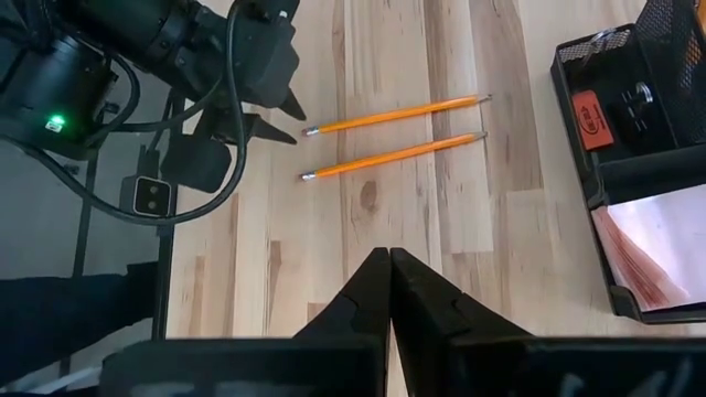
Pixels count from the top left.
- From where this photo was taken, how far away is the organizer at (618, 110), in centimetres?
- 27.3cm
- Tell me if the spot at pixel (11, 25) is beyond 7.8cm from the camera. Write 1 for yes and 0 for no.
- 1
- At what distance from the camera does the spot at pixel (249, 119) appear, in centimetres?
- 26.8cm
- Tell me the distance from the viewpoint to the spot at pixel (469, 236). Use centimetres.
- 30.5cm
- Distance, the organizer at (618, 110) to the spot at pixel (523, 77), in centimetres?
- 7.9cm
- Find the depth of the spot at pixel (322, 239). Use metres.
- 0.353m
